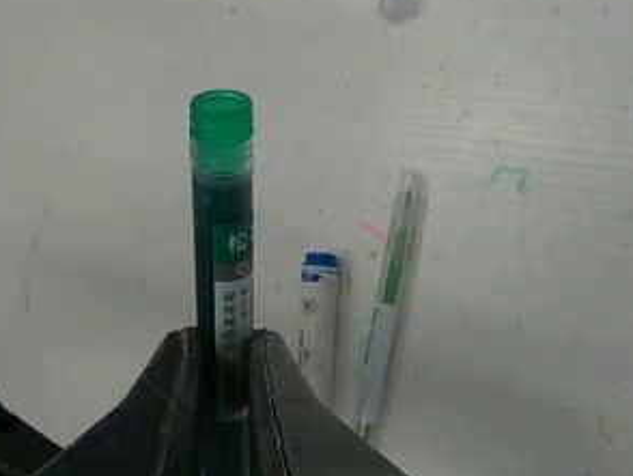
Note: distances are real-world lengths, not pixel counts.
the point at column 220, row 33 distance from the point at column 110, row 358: 6.9 inches.
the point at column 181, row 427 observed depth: 4.1 inches.
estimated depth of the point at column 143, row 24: 17.4 inches.
